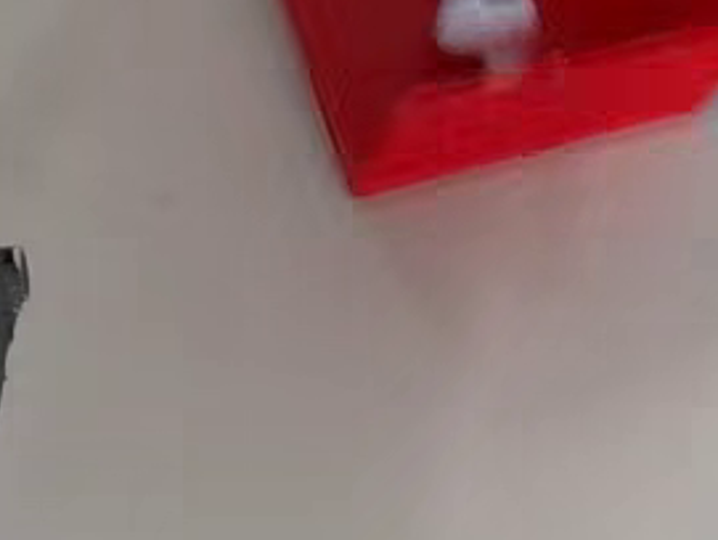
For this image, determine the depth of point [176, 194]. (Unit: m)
I'd say 0.184 metres.
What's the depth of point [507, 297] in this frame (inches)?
Depth: 7.4 inches.
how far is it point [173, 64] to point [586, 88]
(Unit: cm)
My estimate is 7.6 centimetres.
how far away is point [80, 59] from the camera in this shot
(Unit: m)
Around 0.189 metres.
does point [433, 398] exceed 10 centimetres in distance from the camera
yes
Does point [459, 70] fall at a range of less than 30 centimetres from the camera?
yes
